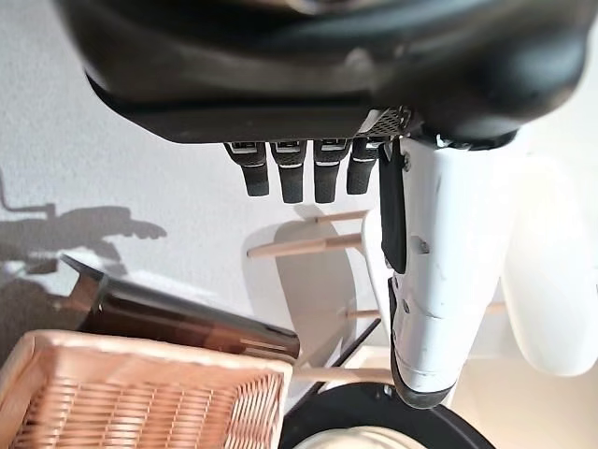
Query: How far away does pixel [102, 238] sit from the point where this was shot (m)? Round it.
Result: It's roughly 0.56 meters from the lens.
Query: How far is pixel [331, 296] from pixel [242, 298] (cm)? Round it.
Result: Somewhere around 38 centimeters.
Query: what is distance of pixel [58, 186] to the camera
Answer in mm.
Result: About 523 millimeters from the camera.
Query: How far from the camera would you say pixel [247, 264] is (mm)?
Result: It's roughly 802 millimeters from the lens.
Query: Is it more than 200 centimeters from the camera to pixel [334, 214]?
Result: No.
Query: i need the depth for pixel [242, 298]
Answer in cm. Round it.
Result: I'd say 77 centimeters.
